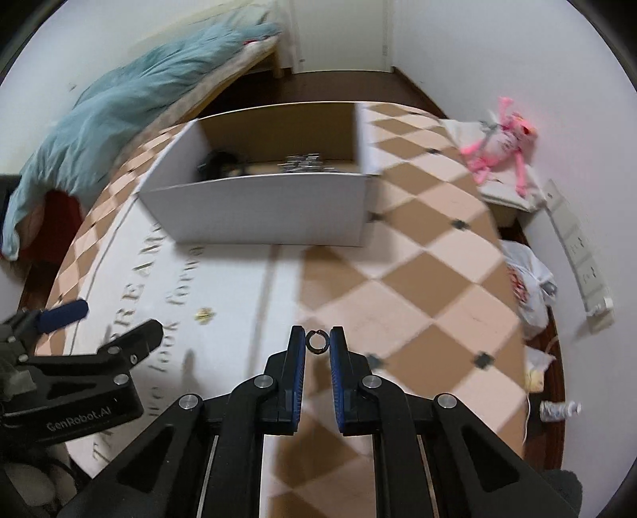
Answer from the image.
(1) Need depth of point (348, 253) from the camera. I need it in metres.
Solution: 0.187 metres
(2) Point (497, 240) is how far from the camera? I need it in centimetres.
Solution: 18.2 centimetres
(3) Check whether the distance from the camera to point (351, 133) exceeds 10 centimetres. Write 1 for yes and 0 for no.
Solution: 1
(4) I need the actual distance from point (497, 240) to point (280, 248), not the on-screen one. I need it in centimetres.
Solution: 19.8 centimetres
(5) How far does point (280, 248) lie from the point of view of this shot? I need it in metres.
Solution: 0.194 metres
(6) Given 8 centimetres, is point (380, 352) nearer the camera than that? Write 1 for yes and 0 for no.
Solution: 0
